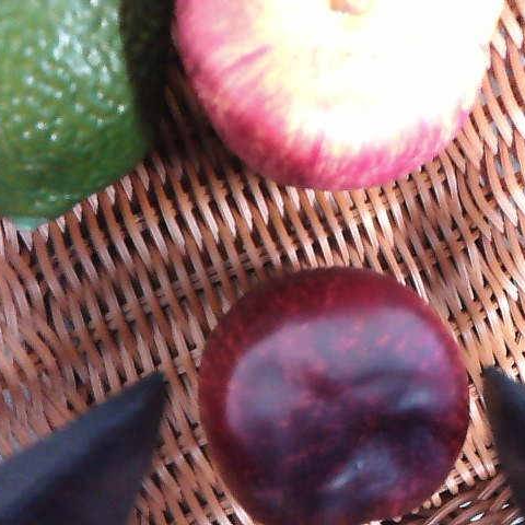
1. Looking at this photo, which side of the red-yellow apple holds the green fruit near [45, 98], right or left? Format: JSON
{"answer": "left"}
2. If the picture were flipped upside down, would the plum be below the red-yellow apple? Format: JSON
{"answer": "no"}
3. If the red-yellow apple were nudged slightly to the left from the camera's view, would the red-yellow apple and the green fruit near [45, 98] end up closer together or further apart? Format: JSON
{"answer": "closer together"}
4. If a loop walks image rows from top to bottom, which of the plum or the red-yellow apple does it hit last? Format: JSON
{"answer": "the plum"}
